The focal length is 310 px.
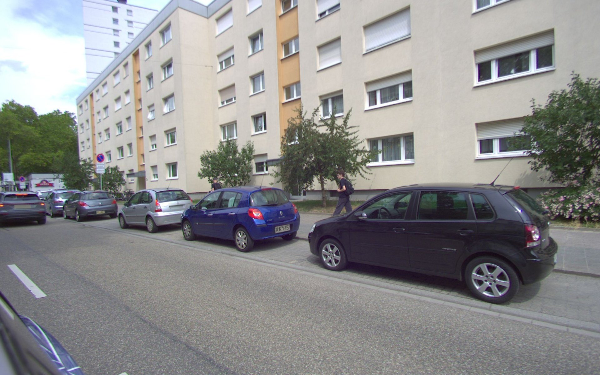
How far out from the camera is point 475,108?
40.0ft

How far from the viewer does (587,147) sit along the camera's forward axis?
8.26m

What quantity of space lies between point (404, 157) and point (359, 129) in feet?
9.03

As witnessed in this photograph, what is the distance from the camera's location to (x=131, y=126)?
3276 cm

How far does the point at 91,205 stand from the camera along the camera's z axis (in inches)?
608

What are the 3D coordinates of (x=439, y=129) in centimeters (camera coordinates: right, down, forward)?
(610, -232, 1316)

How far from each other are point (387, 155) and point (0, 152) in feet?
231

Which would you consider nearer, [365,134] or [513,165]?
[513,165]

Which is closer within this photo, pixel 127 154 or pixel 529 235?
pixel 529 235

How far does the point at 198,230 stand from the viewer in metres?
8.51

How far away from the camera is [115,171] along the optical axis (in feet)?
108

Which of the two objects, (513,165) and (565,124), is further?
(513,165)

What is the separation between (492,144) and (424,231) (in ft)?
32.8

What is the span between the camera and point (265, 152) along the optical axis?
69.8ft

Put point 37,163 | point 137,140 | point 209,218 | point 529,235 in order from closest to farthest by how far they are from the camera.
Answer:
point 529,235 → point 209,218 → point 137,140 → point 37,163

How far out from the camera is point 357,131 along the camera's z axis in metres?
14.9

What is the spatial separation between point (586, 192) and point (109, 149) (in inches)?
1713

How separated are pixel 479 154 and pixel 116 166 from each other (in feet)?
124

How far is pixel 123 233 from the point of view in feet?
37.0

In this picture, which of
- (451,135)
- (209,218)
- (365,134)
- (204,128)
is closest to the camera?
(209,218)

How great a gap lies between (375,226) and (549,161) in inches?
290

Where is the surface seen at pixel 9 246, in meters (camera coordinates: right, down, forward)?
(-7.97, 1.63, 8.68)

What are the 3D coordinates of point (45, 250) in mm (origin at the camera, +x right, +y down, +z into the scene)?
(-6416, 1608, 7999)
